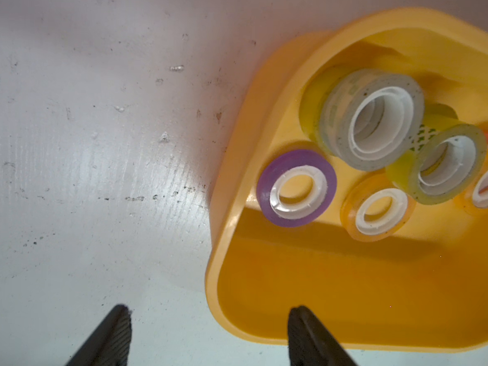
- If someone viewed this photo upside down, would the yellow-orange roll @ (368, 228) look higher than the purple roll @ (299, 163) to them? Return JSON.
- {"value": "yes"}
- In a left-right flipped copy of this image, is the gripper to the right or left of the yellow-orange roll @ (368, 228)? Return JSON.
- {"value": "right"}
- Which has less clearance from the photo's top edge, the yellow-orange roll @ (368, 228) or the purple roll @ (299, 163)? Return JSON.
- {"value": "the purple roll"}
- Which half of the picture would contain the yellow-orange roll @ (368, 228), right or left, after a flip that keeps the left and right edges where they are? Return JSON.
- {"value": "right"}
